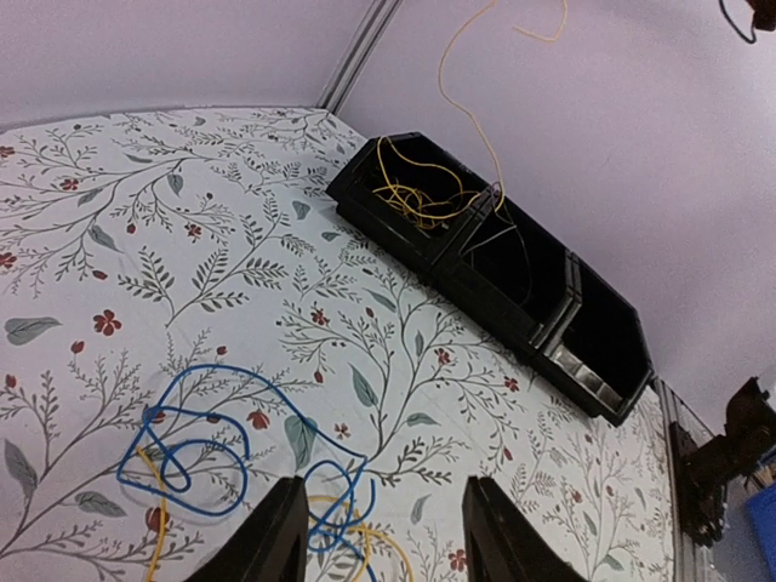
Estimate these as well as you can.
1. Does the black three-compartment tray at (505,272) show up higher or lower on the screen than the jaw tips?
higher
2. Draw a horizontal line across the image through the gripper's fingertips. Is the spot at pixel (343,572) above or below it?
below
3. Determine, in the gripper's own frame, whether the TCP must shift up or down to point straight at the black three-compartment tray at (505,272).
down
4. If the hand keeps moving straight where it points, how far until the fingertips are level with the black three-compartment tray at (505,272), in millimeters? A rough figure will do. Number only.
388
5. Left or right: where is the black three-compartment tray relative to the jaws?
right
